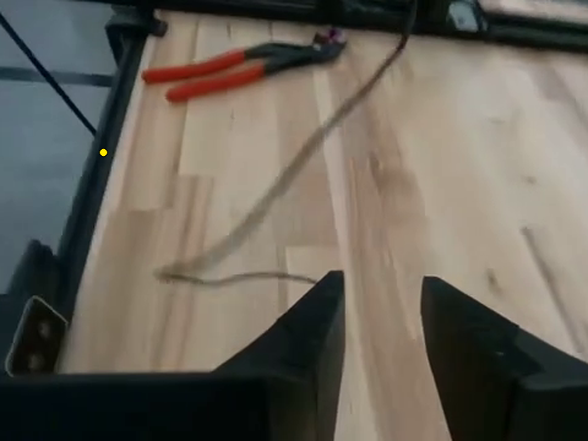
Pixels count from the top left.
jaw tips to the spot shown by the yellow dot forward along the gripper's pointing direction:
24.1 cm
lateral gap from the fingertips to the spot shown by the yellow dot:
left by 22.1 cm
